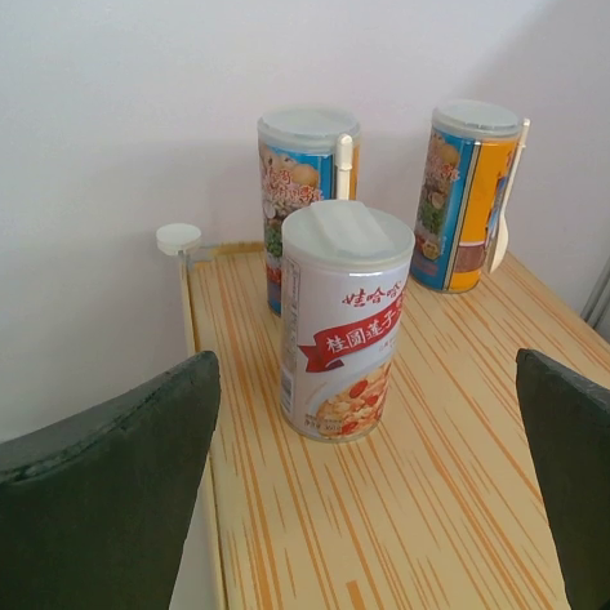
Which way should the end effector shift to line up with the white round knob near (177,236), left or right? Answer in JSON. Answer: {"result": "left"}
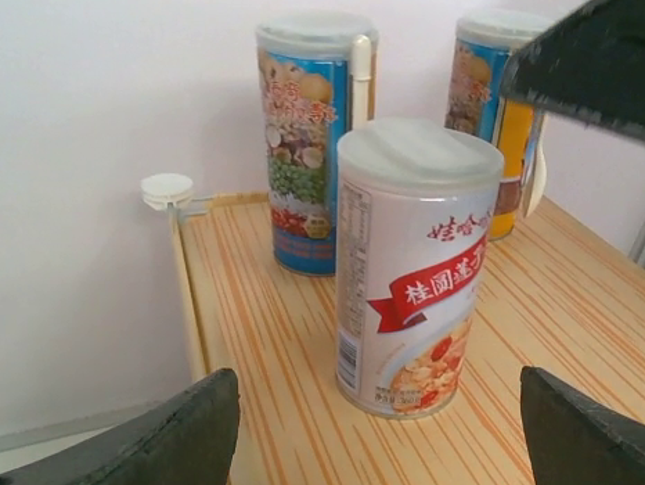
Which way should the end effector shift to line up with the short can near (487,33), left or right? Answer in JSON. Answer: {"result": "right"}
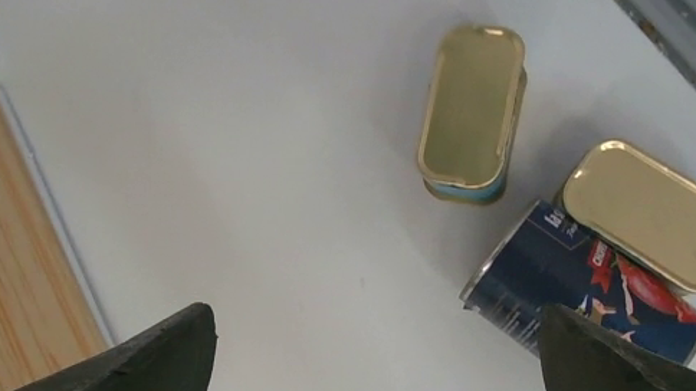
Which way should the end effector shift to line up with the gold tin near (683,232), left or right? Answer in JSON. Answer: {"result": "right"}
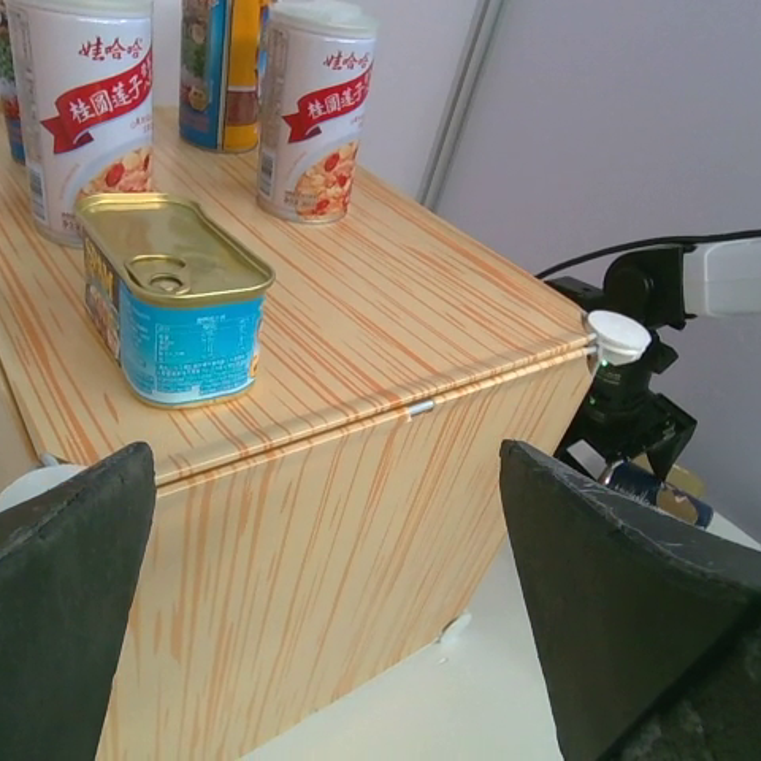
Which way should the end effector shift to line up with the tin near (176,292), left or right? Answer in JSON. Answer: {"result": "left"}
